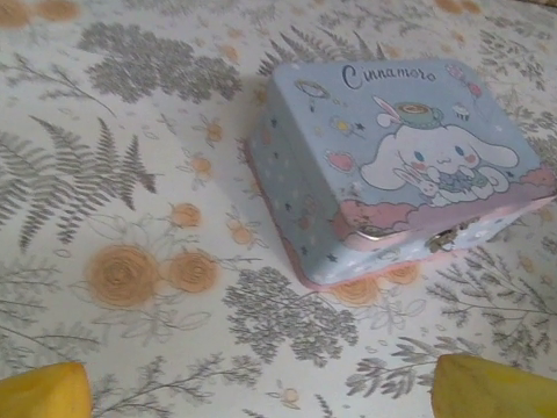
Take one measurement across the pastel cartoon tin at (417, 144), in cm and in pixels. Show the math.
Real span: about 18.4 cm
Opposite edges: (261, 188), (509, 119)
Apparent span = sqrt((509 - 261)^2 + (188 - 119)^2) = 257 px
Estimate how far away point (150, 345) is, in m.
0.244
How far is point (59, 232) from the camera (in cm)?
26.4
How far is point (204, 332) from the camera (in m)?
0.256
